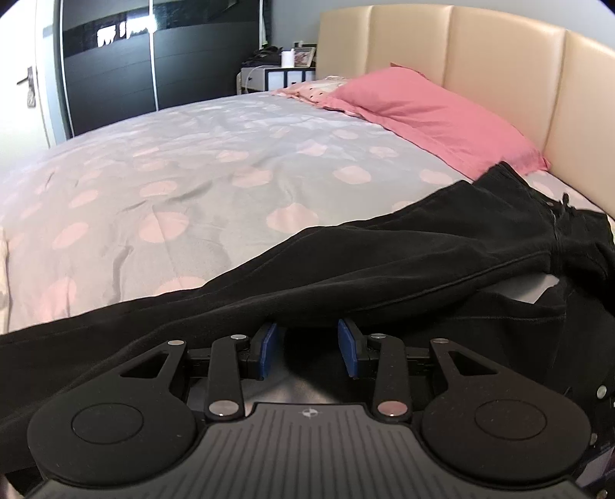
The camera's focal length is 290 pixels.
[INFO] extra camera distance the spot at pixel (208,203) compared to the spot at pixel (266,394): 21.3 centimeters
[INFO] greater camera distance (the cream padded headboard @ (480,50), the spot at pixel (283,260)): the cream padded headboard @ (480,50)
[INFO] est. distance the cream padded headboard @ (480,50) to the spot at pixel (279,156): 87.2 centimeters
